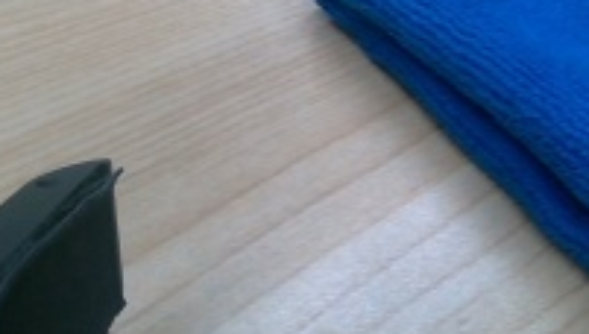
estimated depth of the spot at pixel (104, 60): 6.1 inches
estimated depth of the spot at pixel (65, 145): 5.5 inches
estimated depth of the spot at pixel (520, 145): 5.3 inches
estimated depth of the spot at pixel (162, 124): 5.7 inches
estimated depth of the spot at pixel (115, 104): 5.8 inches
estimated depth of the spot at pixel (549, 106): 5.1 inches
